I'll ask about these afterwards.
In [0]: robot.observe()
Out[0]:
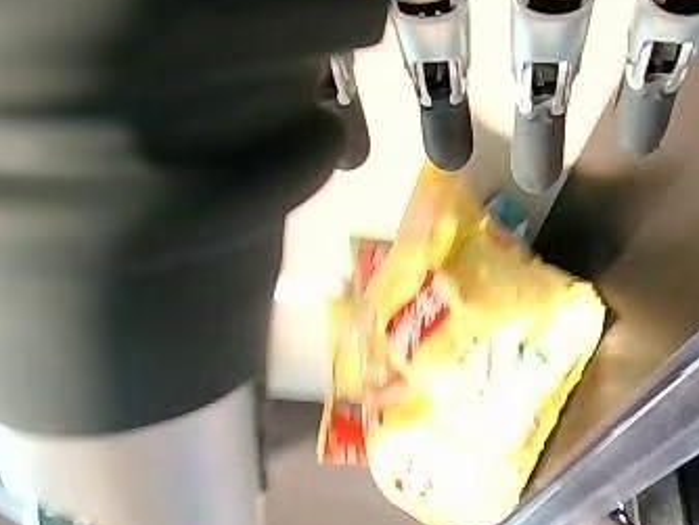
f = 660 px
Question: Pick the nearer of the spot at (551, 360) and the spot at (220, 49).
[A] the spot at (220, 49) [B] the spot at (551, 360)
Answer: A

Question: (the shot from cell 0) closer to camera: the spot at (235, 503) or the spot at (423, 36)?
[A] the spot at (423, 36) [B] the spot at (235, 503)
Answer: B

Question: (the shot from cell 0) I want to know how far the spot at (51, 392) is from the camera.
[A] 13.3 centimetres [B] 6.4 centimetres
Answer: B

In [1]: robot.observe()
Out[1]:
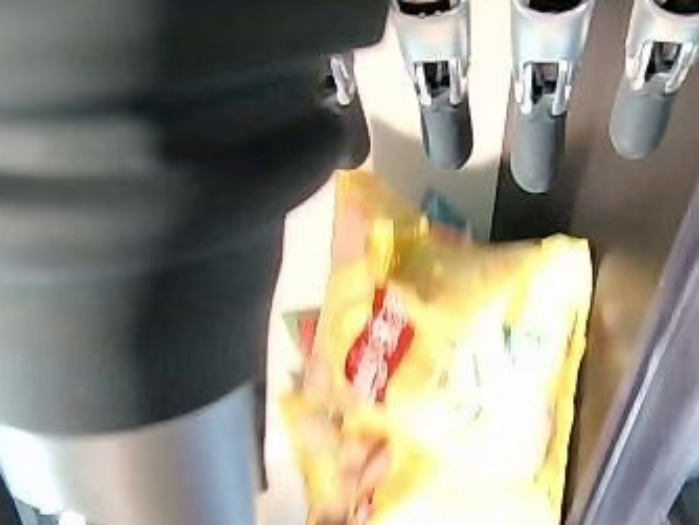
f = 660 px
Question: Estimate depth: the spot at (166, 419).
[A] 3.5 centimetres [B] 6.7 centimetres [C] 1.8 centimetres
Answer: B

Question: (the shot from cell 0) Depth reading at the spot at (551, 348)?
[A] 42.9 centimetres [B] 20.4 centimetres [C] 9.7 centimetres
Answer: A

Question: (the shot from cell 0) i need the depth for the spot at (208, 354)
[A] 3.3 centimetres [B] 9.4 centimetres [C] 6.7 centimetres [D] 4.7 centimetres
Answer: C

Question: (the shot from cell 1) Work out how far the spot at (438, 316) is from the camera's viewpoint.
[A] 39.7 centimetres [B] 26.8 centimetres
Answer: A

